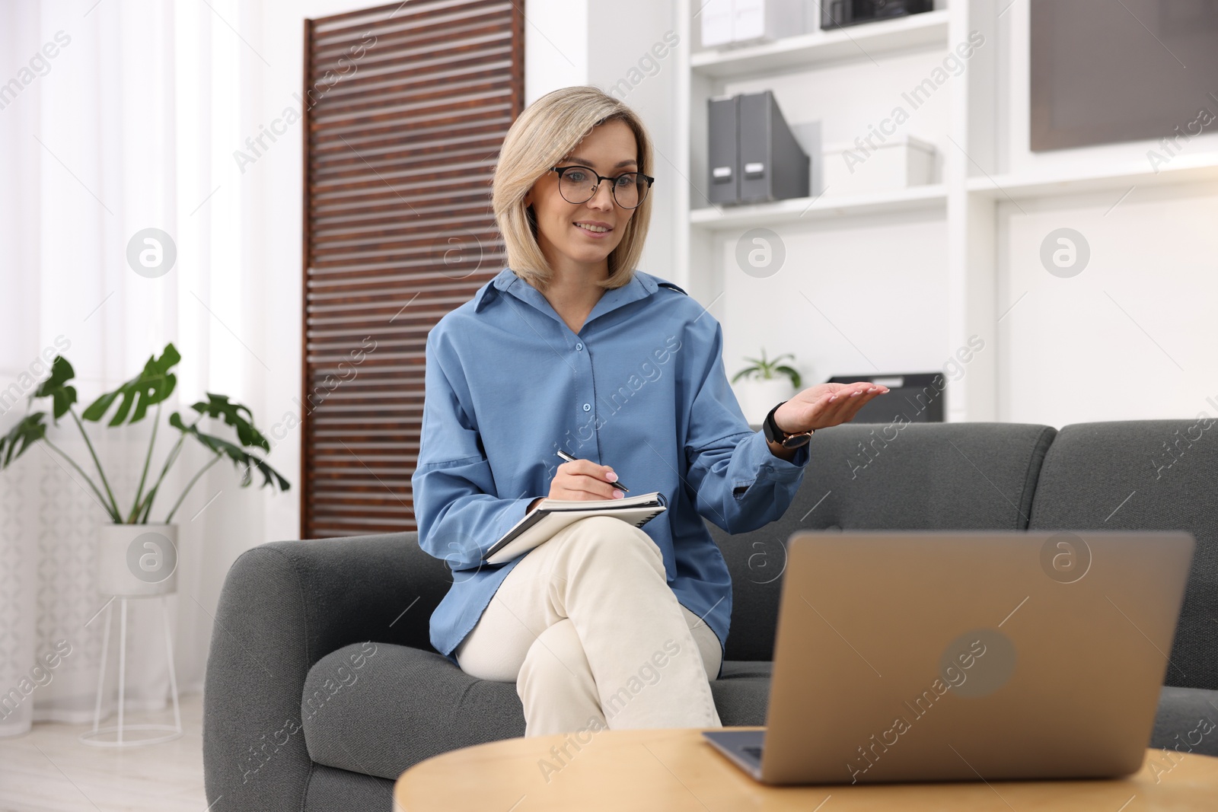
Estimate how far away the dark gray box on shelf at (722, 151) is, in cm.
315.6
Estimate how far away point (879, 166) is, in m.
3.041
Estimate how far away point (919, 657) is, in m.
0.750
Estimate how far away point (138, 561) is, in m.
3.061
